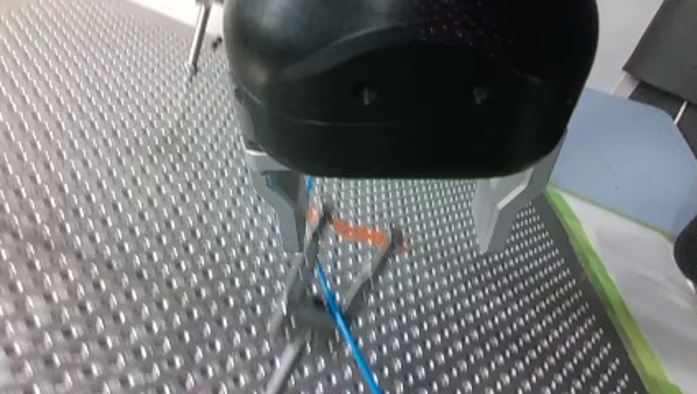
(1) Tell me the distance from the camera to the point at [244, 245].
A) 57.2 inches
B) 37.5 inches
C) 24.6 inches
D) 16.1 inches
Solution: D
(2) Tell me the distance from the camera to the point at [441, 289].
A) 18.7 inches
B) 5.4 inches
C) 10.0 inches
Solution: A
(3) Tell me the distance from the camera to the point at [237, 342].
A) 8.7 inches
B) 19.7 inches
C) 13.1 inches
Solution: C
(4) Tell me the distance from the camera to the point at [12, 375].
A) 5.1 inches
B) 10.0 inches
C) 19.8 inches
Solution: B
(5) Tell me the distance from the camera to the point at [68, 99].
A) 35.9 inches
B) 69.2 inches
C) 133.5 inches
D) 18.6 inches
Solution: D
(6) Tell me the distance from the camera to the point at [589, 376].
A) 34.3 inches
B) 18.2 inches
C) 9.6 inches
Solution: B
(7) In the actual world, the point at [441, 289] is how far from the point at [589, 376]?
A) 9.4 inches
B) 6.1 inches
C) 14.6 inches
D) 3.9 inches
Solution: B
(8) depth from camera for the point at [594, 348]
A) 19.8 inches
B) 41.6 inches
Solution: A
